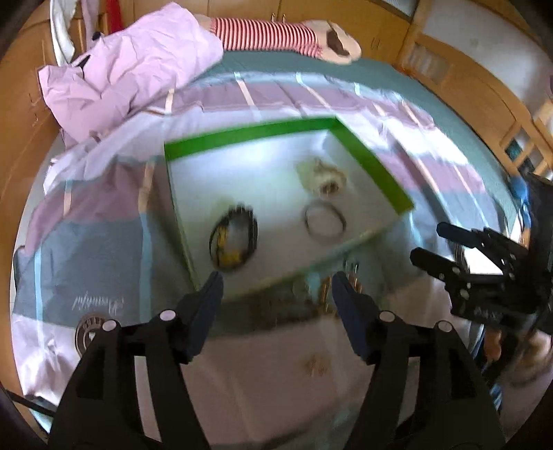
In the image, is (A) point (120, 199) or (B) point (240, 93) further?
(B) point (240, 93)

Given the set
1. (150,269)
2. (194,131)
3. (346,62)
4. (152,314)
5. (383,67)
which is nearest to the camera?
(152,314)

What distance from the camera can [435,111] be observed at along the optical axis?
0.75 metres

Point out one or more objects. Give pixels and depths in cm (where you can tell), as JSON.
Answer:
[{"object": "pink duvet", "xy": [128, 73], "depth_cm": 32.6}, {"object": "green-rimmed white box", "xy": [249, 137], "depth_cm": 28.6}, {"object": "silver hoop", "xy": [325, 222]}]

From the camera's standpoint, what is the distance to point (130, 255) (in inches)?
8.61

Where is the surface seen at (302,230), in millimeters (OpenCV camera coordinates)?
(34, 13, 276)

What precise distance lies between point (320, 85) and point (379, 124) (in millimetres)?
237

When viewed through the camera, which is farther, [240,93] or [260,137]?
[240,93]

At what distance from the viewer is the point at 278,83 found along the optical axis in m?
0.52

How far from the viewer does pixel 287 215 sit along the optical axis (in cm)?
28.5

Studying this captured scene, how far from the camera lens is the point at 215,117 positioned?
0.38 metres

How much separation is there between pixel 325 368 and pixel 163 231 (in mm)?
252

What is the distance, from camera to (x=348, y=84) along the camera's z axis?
563 millimetres

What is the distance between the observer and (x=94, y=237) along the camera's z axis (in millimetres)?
215

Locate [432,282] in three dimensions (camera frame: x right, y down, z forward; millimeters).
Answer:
(244, 97, 257)

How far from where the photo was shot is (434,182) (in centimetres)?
39.5

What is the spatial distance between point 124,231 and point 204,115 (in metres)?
0.28

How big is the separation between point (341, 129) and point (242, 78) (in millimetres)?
352
